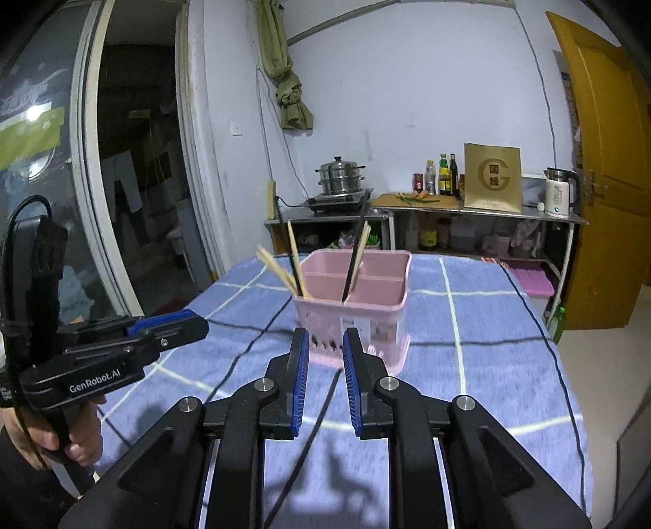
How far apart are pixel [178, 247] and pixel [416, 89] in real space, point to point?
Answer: around 2.620 m
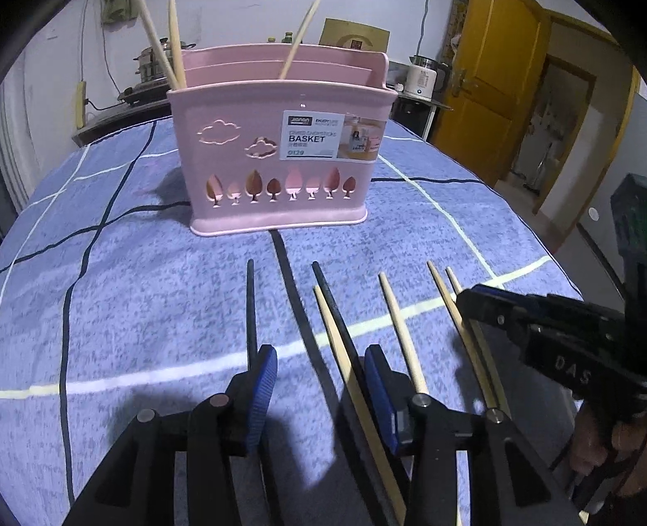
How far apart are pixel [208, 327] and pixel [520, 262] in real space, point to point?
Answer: around 0.287 m
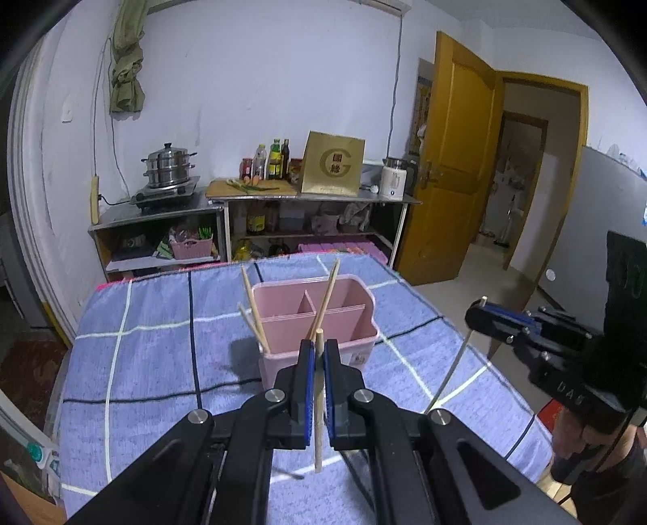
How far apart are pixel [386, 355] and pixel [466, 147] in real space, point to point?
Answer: around 1.697 m
